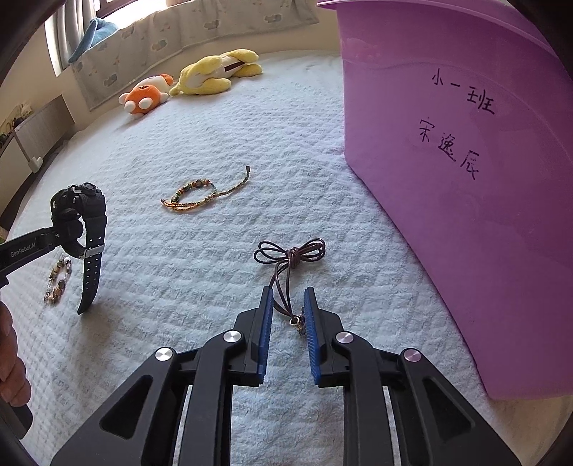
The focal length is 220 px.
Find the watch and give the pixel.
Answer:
[96, 209]

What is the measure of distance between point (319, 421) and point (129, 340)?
0.15 m

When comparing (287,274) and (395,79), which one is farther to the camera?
(287,274)

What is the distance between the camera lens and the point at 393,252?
162 millimetres

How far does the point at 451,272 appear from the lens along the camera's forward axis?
11.6 centimetres

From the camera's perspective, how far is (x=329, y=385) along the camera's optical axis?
0.07 m

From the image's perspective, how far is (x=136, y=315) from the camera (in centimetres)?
14.2

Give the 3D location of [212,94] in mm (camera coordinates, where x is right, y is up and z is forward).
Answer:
(-182, 366, 422)

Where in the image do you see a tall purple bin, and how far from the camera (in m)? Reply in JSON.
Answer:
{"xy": [466, 179], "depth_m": 0.081}

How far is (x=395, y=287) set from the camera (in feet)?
0.48

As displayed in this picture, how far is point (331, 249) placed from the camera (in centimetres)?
16.7

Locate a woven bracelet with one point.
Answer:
(201, 197)

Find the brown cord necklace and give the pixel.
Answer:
[290, 251]

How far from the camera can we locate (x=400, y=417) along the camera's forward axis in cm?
5.0

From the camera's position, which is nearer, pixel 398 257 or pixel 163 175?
pixel 398 257

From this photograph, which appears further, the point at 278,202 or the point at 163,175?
the point at 163,175

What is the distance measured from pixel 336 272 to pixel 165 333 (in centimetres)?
13.5

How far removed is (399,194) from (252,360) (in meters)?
0.15

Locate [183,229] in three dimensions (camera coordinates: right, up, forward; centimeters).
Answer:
(-9.6, 1.4, 18.7)

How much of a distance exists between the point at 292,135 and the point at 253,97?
0.653 feet

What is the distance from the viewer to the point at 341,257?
0.533 ft
